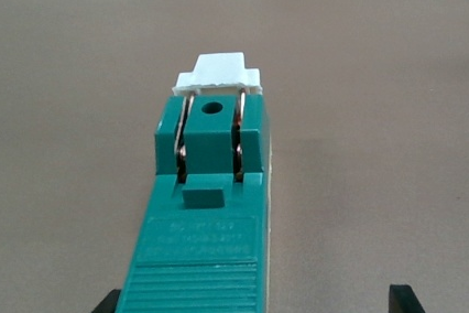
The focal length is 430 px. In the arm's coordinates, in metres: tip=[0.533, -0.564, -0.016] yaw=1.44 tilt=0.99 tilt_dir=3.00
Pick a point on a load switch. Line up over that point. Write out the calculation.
Load switch: pixel (198, 247)
Going straight down, the gripper lands at: (265, 296)
Gap right in the picture ≈ -0.020 m
Gap up in the picture ≈ -0.004 m
Picture right, in the arm's axes = (cos(yaw), sin(yaw)) = (cos(1.44), sin(1.44)) = (0.130, 0.991)
Picture up, in the arm's axes = (-sin(yaw), cos(yaw)) = (-0.991, 0.130)
Move = gap right × picture right + gap up × picture up = -0.020 × (0.130, 0.991) + (-0.004) × (-0.991, 0.130) = (0.001, -0.020) m
Goal = tip + move = (0.533, -0.564) + (0.001, -0.020) = (0.534, -0.584) m
Distance to move = √(0.001² + (-0.020)²) = 0.02002 m
Already lined up (within 0.02 m)? 0.02002 ≥ 0.02, so no
